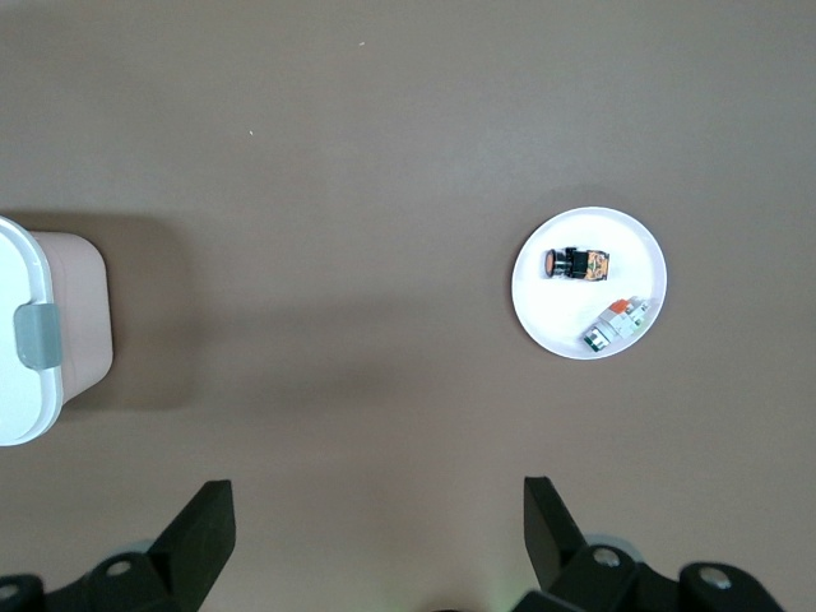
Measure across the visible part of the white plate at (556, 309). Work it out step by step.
Actual size ≈ 18.6 cm
Edges: (533, 338), (644, 227)
Apparent size = √((644 - 533)² + (338 - 227)²) = 157 px
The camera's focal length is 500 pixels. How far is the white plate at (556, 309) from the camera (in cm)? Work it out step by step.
Distance = focal length · actual size / apparent size = 500 · 18.6 / 157 = 59.2 cm
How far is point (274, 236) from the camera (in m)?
0.613
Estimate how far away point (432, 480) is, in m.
0.661
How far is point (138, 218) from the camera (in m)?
0.615
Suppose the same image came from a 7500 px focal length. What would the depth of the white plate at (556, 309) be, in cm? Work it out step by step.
Distance = focal length · actual size / apparent size = 7500 · 18.6 / 157 = 888.5 cm
